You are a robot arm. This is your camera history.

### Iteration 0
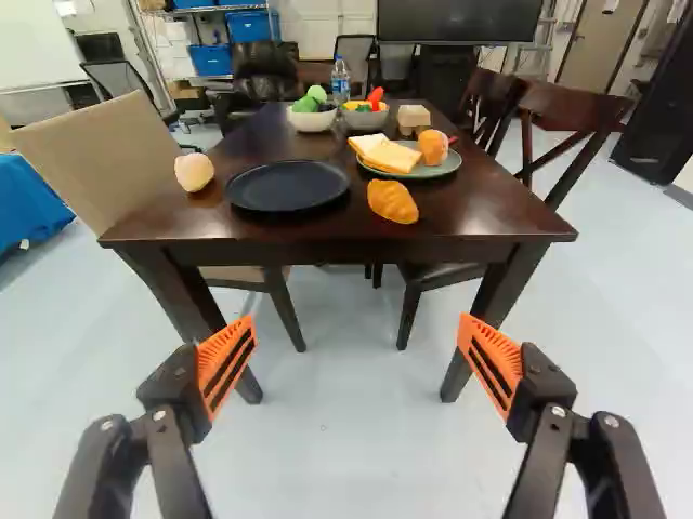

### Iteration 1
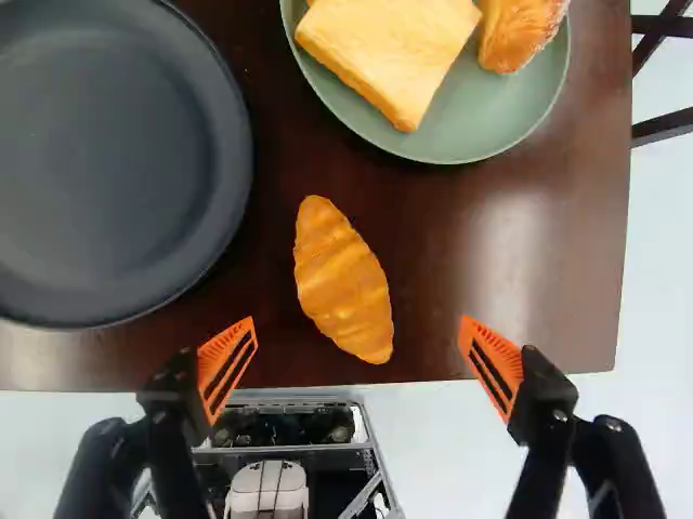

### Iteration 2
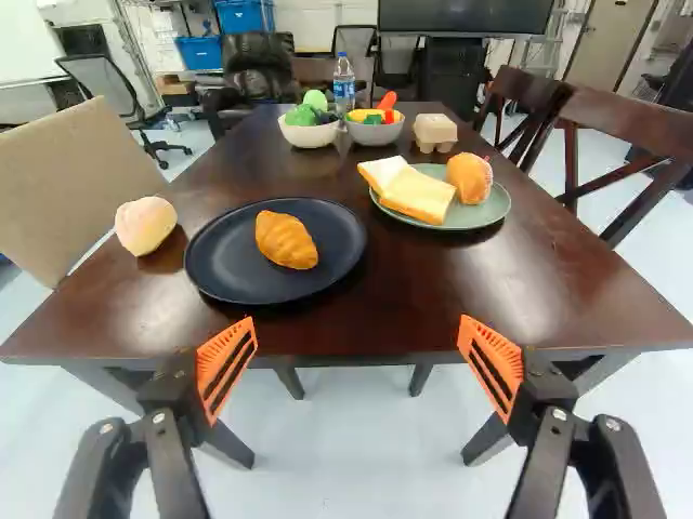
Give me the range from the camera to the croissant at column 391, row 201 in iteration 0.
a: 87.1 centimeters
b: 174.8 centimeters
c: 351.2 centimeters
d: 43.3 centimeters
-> d: 43.3 centimeters
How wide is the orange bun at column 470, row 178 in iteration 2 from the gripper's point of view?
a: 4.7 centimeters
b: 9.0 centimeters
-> b: 9.0 centimeters
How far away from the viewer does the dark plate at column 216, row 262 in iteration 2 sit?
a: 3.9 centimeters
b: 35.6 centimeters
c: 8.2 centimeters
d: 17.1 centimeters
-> b: 35.6 centimeters
